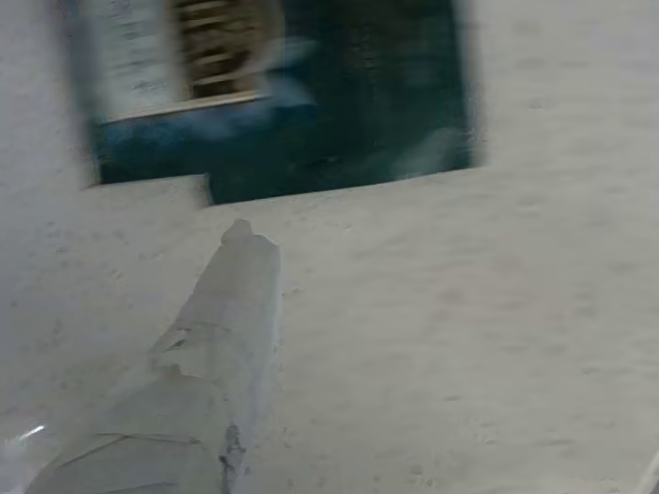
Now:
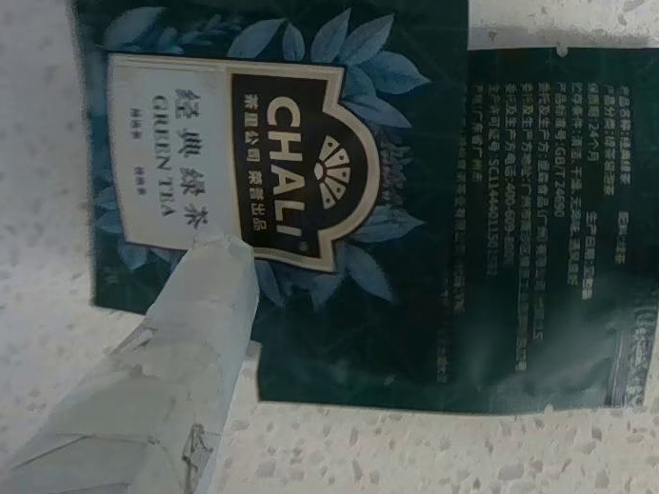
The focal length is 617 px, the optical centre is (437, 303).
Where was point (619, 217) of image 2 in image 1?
[430, 28]
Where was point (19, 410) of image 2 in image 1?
[32, 240]
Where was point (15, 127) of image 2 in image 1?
out of view
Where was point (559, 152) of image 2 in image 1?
out of view
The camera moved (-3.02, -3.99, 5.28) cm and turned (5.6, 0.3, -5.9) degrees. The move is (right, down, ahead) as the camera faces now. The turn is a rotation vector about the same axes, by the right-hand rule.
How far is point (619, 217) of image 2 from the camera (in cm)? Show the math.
In image 1: (430, 28)
Lens distortion: small
Without the rotation = (430, 28) rotated by (-5.6, -0.3, 5.9) degrees = (451, 98)
Disparity in x = 451 - 619 = -168 px
Pixels from centre = 451 - 437 = 14 px
Depth = (focal length × move right - pixels from centre × move ahead) / disparity = (617 × (-3.02) - 14 × 5.28) / (-168) = (-1863.34 - 73.92) / (-168) = -1937.26 / (-168) = 11.5 cm
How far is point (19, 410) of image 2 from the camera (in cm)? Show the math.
In image 1: (32, 240)
Lens distortion: small
Without the rotation = (32, 240) rotated by (-5.6, -0.3, 5.9) degrees = (36, 259)
Disparity in y = 259 - 410 = -151 px
Pixels from centre = 259 - 303 = -44 px
Depth = (focal length × move down - pixels from centre × move ahead) / disparity = (617 × (-3.99) - (-44) × 5.28) / (-151) = (-2461.83 - (-232.32)) / (-151) = -2229.51 / (-151) = 14.8 cm
